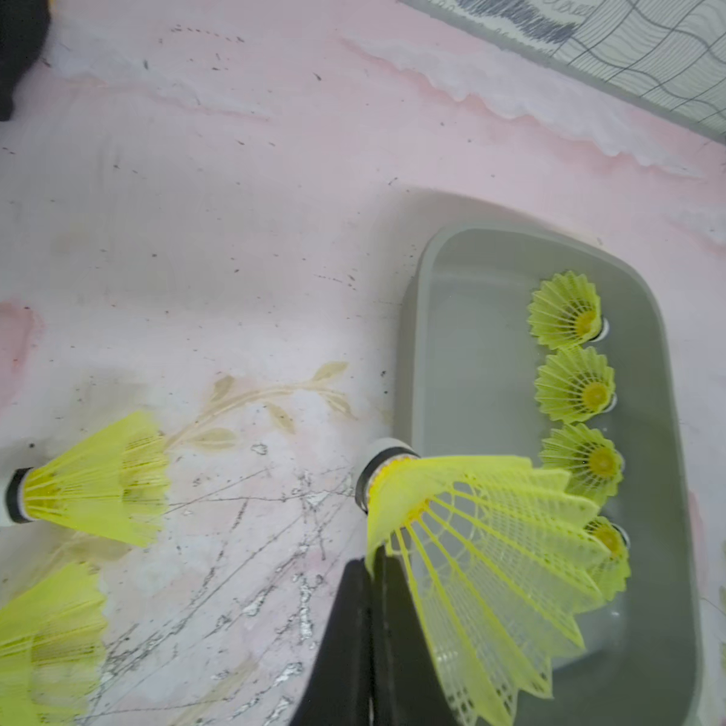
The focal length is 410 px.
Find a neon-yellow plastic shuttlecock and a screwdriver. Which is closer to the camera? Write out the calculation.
Neon-yellow plastic shuttlecock: pixel (575, 376), depth ≈ 36.0 cm
Screwdriver: pixel (6, 36), depth ≈ 23.1 cm
Compare the depths: 23.1 < 36.0
Answer: screwdriver
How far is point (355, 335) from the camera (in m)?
0.309
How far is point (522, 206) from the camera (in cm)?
40.7
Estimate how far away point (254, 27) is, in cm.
32.1
